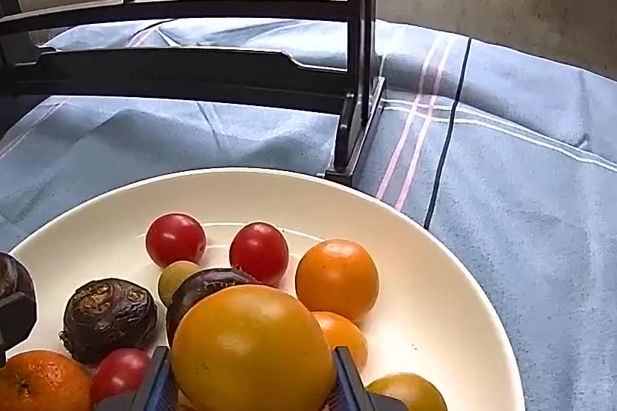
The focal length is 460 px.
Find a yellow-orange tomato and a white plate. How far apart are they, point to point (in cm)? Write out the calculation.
Yellow-orange tomato: pixel (251, 365), depth ≈ 10.0 cm
White plate: pixel (475, 324), depth ≈ 17.3 cm
Gap in the image plane ≈ 9.3 cm
Depth gap = 17.3 - 10.0 = 7.3 cm
Straight-line distance = sqrt(gap in the image plane^2 + depth gap^2) = sqrt(9.3^2 + 7.3^2) = 11.8 cm
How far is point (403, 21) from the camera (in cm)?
85.5
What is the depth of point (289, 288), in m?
0.222
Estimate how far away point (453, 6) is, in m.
0.780
